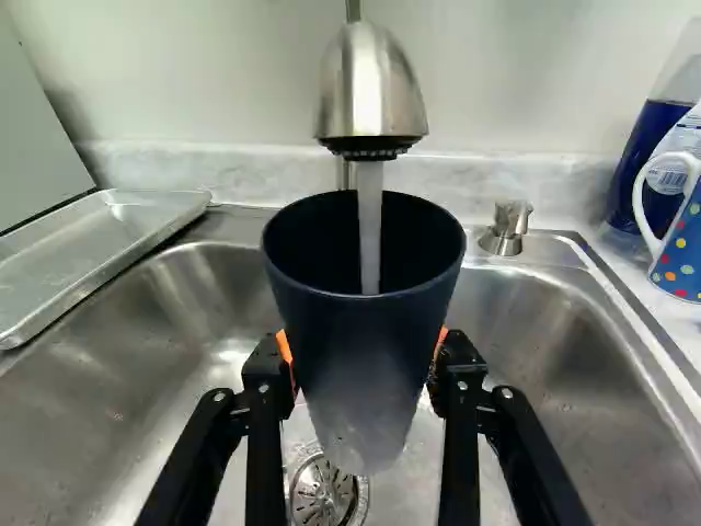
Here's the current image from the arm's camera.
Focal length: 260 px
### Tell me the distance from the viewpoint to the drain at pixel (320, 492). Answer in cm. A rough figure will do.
33 centimeters

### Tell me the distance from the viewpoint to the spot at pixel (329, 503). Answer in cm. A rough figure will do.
32 centimeters

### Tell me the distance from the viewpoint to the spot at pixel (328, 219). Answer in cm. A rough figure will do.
14 centimeters

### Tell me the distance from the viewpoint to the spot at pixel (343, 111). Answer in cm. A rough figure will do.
9 centimeters

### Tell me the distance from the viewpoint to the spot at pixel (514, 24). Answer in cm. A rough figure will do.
30 centimeters

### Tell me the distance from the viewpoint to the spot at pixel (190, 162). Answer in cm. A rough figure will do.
44 centimeters

